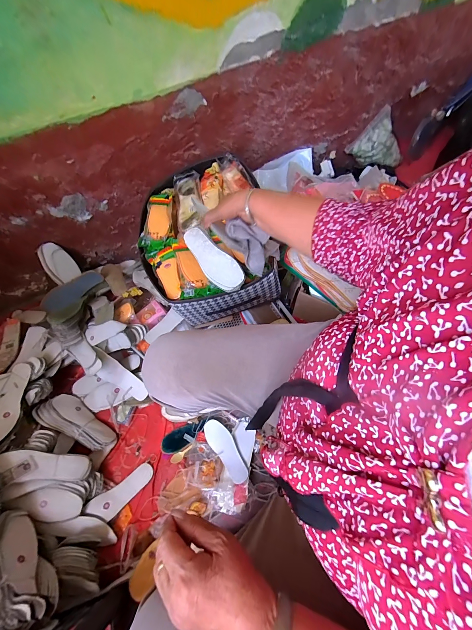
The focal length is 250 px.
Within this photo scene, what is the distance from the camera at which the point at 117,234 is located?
0.985m

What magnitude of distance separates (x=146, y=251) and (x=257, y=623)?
719mm

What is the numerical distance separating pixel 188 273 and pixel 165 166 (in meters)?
0.483

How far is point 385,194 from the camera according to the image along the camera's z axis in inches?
22.20

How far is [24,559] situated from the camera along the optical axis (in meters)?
0.541

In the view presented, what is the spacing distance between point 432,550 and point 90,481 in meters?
0.802

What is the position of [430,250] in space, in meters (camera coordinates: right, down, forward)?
(0.134, -0.045, 0.174)

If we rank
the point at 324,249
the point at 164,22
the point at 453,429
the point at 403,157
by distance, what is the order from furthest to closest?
the point at 403,157 > the point at 164,22 > the point at 324,249 > the point at 453,429

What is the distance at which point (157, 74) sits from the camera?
2.242ft

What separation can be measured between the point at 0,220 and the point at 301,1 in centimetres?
106.3

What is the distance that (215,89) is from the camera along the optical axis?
767mm

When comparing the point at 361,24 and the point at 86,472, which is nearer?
the point at 86,472

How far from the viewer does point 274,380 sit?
390mm

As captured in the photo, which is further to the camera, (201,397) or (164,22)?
(164,22)

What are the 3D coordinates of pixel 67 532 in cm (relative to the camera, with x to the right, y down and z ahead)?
(-41.4, 53.4, 62.1)

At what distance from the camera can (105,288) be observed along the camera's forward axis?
970 mm

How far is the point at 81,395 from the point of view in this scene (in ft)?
2.652

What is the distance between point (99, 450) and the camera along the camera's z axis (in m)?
0.741

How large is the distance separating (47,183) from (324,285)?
2.786 ft

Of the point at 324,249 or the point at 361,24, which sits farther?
the point at 361,24

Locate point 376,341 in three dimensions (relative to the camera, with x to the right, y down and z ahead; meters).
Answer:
(0.115, 0.022, 0.207)

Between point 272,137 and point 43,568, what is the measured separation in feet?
4.662

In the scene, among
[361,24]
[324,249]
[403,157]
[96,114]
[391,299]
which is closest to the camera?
[391,299]
